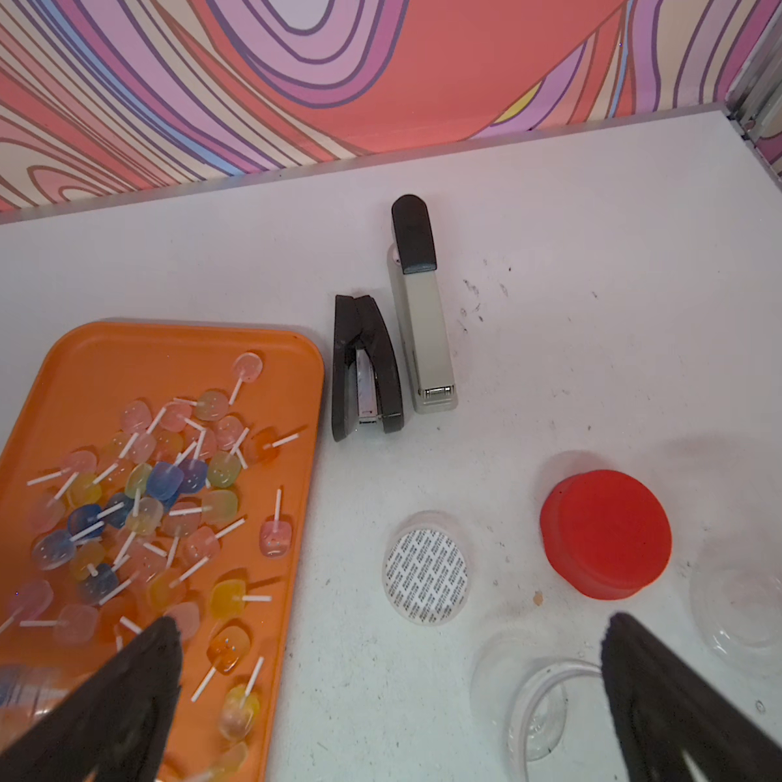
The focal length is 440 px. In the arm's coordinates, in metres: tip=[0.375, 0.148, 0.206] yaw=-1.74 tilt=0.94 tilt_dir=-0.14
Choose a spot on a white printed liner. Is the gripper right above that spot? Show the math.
White printed liner: at (425, 565)
Going straight down, the gripper lands at: (409, 637)
Gap right in the image ≈ 0.011 m
Gap up in the image ≈ 0.038 m
Image right, in the arm's axes = (cos(yaw), sin(yaw)) = (cos(-1.74), sin(-1.74)) = (-0.168, -0.986)
Image up, in the arm's axes = (-sin(yaw), cos(yaw)) = (0.986, -0.168)
Move = gap right × image right + gap up × image up = 0.011 × (-0.168, -0.986) + 0.038 × (0.986, -0.168) = (0.036, -0.017) m
Target = tip + move = (0.375, 0.148) + (0.036, -0.017) = (0.411, 0.131) m
Length of the move = √(0.036² + (-0.017)²) = 0.040 m
Lined up (within 0.02 m)? 0.040 ≥ 0.02, so no
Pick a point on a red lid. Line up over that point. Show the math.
Red lid: at (607, 535)
Going straight down, the gripper lands at: (409, 637)
Gap right in the image ≈ 0.117 m
Gap up in the image ≈ 0.050 m
Image right, in the arm's axes = (cos(yaw), sin(yaw)) = (cos(-1.74), sin(-1.74)) = (-0.168, -0.986)
Image up, in the arm's axes = (-sin(yaw), cos(yaw)) = (0.986, -0.168)
Move = gap right × image right + gap up × image up = 0.117 × (-0.168, -0.986) + 0.050 × (0.986, -0.168) = (0.030, -0.124) m
Target = tip + move = (0.375, 0.148) + (0.030, -0.124) = (0.405, 0.024) m
Length of the move = √(0.030² + (-0.124)²) = 0.128 m
Lined up before the move (within 0.02 m)? 0.128 ≥ 0.02, so no
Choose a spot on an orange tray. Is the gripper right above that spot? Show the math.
Orange tray: at (96, 365)
Going straight down, the gripper lands at: (409, 637)
Gap right in the image ≈ -0.246 m
Gap up in the image ≈ 0.177 m
Image right, in the arm's axes = (cos(yaw), sin(yaw)) = (cos(-1.74), sin(-1.74)) = (-0.168, -0.986)
Image up, in the arm's axes = (-sin(yaw), cos(yaw)) = (0.986, -0.168)
Move = gap right × image right + gap up × image up = -0.246 × (-0.168, -0.986) + 0.177 × (0.986, -0.168) = (0.216, 0.213) m
Target = tip + move = (0.375, 0.148) + (0.216, 0.213) = (0.591, 0.361) m
Length of the move = √(0.216² + 0.213²) = 0.303 m
Lined up (within 0.02 m)? 0.303 ≥ 0.02, so no
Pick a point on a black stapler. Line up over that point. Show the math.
Black stapler: at (365, 370)
Going straight down, the gripper lands at: (409, 637)
Gap right in the image ≈ -0.030 m
Gap up in the image ≈ 0.159 m
Image right, in the arm's axes = (cos(yaw), sin(yaw)) = (cos(-1.74), sin(-1.74)) = (-0.168, -0.986)
Image up, in the arm's axes = (-sin(yaw), cos(yaw)) = (0.986, -0.168)
Move = gap right × image right + gap up × image up = -0.030 × (-0.168, -0.986) + 0.159 × (0.986, -0.168) = (0.162, 0.003) m
Target = tip + move = (0.375, 0.148) + (0.162, 0.003) = (0.537, 0.151) m
Length of the move = √(0.162² + 0.003²) = 0.162 m
Lined up before the move (within 0.02 m)? 0.162 ≥ 0.02, so no
